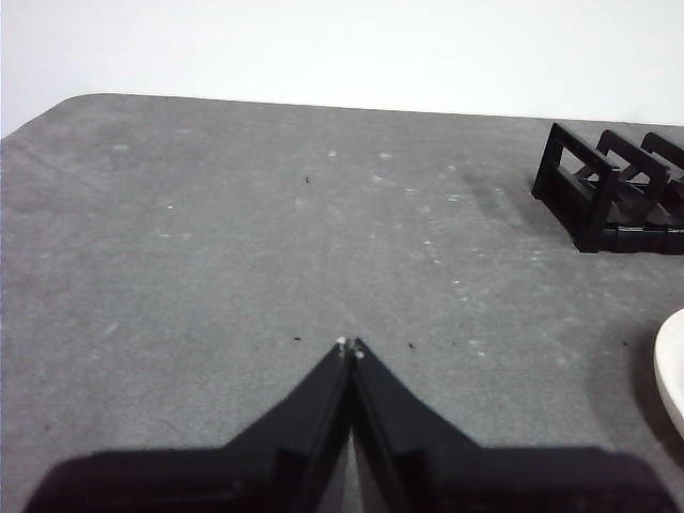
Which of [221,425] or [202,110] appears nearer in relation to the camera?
[221,425]

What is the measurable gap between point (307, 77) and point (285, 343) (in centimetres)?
52.8

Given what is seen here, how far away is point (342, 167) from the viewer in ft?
1.79

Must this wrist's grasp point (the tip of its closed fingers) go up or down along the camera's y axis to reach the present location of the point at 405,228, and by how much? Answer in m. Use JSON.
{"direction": "up", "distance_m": 0.053}

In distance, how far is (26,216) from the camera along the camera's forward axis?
405 millimetres

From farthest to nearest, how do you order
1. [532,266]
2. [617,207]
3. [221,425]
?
1. [617,207]
2. [532,266]
3. [221,425]

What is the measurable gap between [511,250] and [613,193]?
0.305 ft

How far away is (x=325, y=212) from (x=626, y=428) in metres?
0.29

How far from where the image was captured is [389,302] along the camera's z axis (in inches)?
13.48

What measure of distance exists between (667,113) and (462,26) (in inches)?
14.65

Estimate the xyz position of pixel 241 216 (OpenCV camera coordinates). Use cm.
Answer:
(-9.7, -3.6, 43.1)

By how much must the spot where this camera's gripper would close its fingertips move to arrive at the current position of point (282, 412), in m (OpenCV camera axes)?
(-0.012, 0.002, -0.042)

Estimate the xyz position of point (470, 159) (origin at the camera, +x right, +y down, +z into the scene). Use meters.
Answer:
(0.148, -0.119, 0.594)

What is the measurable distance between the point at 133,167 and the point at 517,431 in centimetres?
43.8

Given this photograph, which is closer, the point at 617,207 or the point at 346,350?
the point at 346,350

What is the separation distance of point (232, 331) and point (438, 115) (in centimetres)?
54.8

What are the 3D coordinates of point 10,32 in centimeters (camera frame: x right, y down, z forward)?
(-46.9, -31.0, 66.6)

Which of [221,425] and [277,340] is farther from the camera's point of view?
[277,340]

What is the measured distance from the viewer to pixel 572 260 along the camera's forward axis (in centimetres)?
40.8

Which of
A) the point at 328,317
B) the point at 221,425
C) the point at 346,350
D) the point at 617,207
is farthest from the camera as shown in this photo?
the point at 617,207

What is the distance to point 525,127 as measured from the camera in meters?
0.72

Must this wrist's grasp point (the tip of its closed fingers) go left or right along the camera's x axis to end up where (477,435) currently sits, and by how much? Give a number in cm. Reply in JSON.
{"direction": "right", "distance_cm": 6.7}

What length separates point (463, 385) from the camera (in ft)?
0.93

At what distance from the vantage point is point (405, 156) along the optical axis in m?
0.59

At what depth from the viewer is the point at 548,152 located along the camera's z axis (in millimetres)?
506

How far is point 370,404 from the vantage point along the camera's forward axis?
0.09m

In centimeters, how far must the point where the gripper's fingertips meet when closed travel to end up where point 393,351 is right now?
17.4
